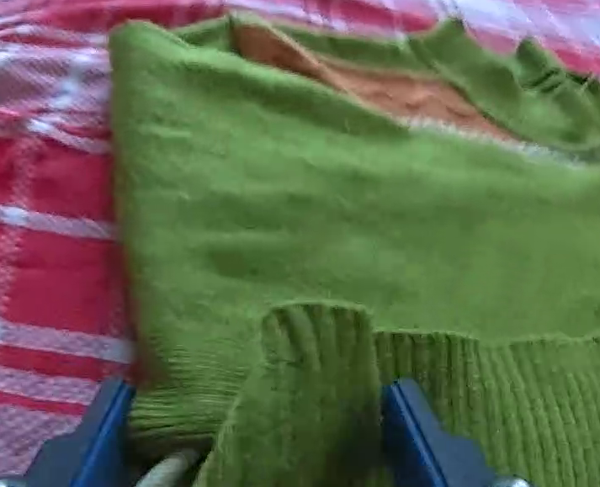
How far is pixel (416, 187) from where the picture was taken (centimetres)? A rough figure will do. Roughly 18 cm.
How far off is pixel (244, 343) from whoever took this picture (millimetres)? Roughly 115 mm.
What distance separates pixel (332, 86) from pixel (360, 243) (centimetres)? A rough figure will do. Roughly 10 cm.
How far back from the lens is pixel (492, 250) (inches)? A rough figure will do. Roughly 6 in.
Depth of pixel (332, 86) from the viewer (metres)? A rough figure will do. Roughly 0.22 m.
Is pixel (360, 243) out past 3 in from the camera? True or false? True.
